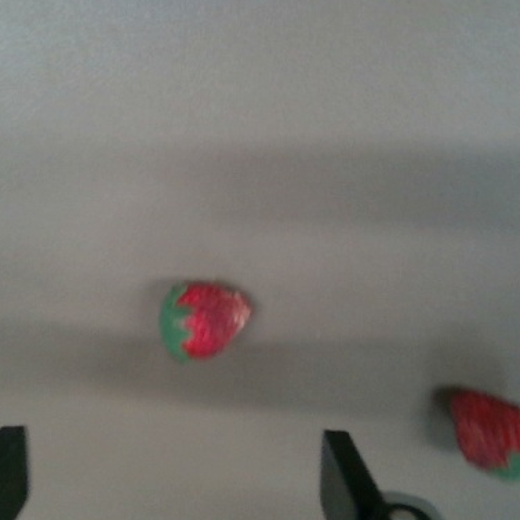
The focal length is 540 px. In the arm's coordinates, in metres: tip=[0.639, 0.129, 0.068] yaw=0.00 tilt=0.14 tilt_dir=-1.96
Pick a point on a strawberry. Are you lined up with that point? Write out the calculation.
Strawberry: at (203, 315)
Where the gripper would land: (192, 369)
Offset right in the image ≈ 0.005 m
Offset up in the image ≈ 0.023 m
Image right, in the arm's axes = (cos(yaw), sin(yaw)) = (cos(0.00), sin(0.00)) = (1.000, 0.000)
Image up, in the arm's axes = (-sin(yaw), cos(yaw)) = (0.000, 1.000)
Move = offset right × image right + offset up × image up = 0.005 × (1.000, 0.000) + 0.023 × (0.000, 1.000) = (0.005, 0.023) m
Target = tip + move = (0.639, 0.129) + (0.005, 0.023) = (0.644, 0.152) m
Distance to move = √(0.005² + 0.023²) = 0.024 m
Lined up (within 0.02 m)? 0.024 ≥ 0.02, so no
